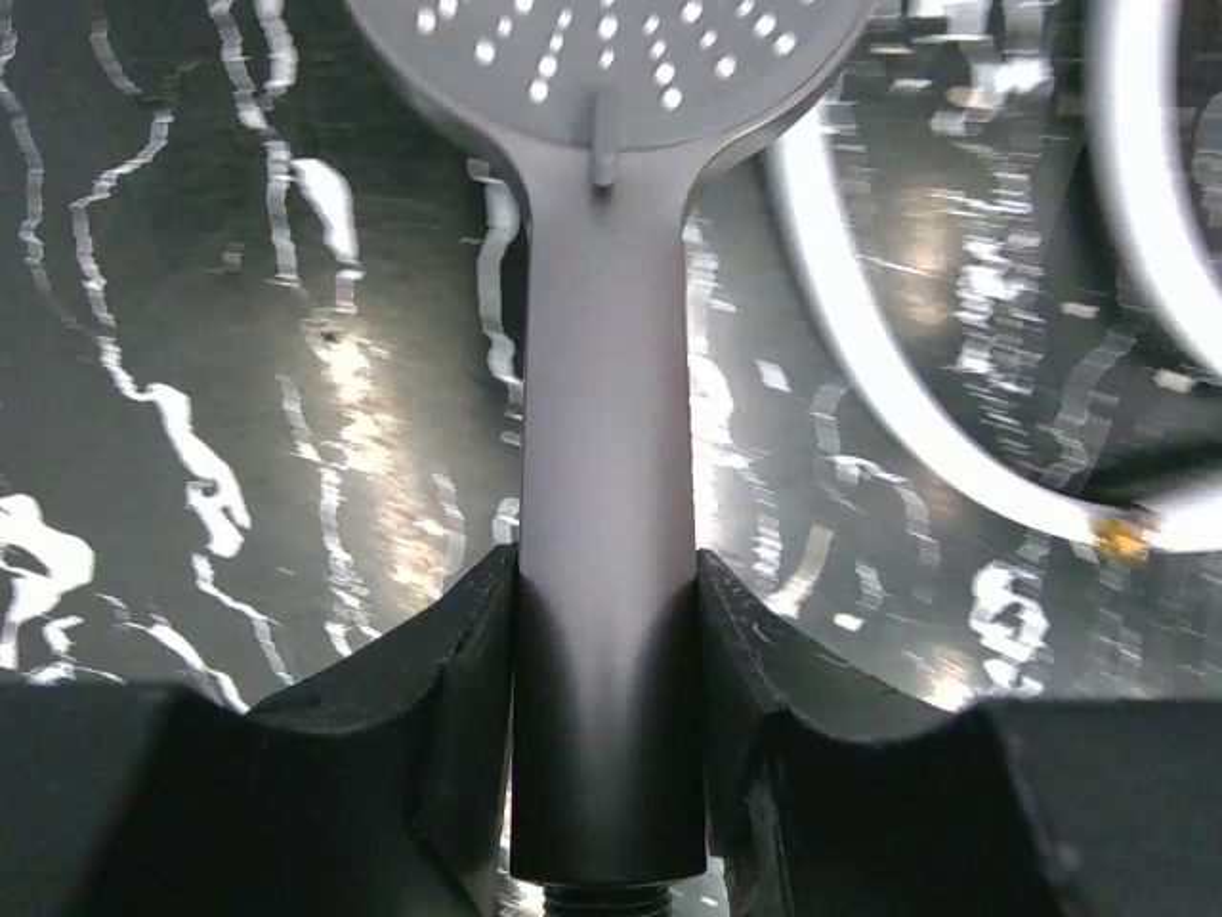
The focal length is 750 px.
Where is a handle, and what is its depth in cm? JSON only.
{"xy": [608, 793], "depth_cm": 11.3}
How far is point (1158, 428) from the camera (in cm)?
25.5
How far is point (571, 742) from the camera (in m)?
0.12
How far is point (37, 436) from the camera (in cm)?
20.0
